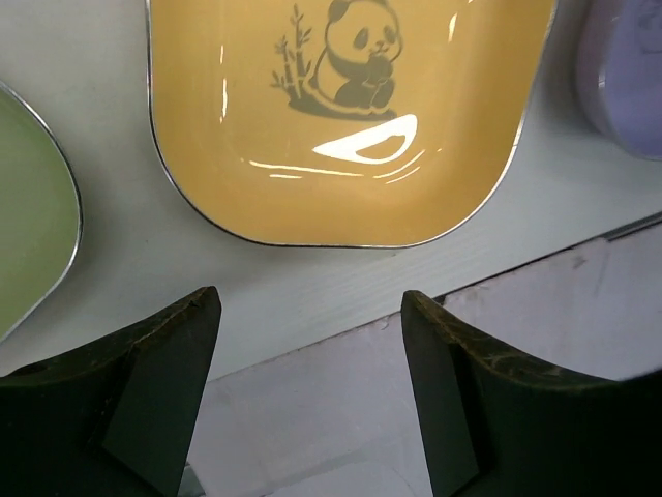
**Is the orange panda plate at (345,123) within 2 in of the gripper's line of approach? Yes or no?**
yes

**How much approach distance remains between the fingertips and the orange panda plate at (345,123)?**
3.2 in

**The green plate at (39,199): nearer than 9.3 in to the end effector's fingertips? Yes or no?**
yes

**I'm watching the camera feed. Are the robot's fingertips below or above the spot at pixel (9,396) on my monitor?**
above

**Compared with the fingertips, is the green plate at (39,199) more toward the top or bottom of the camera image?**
top

